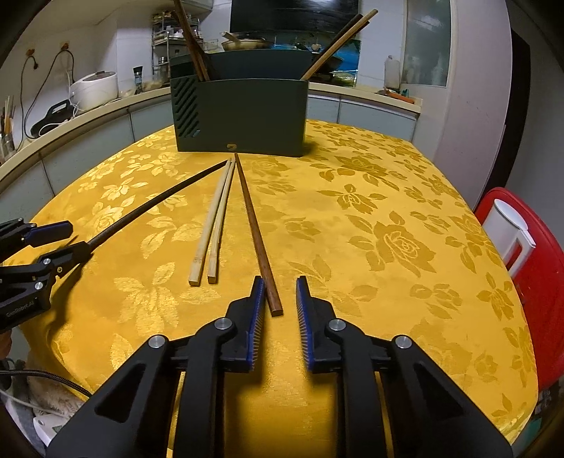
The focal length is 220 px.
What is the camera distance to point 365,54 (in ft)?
3.31

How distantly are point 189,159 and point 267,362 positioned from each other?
293mm

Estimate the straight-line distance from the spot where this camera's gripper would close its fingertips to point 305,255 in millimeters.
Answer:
38

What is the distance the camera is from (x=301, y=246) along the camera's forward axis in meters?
0.16

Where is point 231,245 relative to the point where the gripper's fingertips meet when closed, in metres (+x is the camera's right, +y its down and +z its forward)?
(-0.037, -0.026, 0.032)

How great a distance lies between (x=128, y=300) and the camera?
0.373 ft

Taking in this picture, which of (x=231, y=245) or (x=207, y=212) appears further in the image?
(x=207, y=212)

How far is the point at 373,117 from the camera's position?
2.772 ft

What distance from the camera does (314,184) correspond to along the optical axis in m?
0.24

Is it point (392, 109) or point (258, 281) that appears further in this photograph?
point (392, 109)

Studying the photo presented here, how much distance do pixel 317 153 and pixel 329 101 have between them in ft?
2.42

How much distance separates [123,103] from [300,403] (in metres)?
0.99

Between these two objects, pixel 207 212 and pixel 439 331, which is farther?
pixel 207 212

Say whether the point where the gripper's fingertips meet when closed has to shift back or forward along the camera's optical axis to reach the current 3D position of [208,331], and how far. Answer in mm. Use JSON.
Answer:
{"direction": "back", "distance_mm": 59}

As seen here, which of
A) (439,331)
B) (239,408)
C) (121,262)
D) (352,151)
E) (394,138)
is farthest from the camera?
(394,138)

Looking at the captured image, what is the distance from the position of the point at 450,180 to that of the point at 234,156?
0.84m

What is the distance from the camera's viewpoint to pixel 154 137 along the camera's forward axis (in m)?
0.41

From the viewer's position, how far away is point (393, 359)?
0.192ft

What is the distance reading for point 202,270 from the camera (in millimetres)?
139

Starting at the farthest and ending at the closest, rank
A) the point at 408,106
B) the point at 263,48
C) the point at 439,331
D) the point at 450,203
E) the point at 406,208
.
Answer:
the point at 263,48, the point at 408,106, the point at 450,203, the point at 406,208, the point at 439,331

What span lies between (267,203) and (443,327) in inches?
7.22

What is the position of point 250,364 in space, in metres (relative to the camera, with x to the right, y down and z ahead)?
(-0.010, 0.044, 0.062)

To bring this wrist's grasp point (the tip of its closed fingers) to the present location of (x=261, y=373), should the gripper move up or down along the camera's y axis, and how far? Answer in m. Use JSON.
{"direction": "down", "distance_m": 0.035}

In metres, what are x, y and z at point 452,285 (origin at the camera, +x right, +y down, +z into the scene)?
(0.144, 0.045, 0.134)

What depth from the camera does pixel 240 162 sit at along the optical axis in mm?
281

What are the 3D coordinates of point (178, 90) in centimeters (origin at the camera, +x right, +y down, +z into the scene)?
(-15.3, -21.4, 25.2)

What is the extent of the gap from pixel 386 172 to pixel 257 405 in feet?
1.07
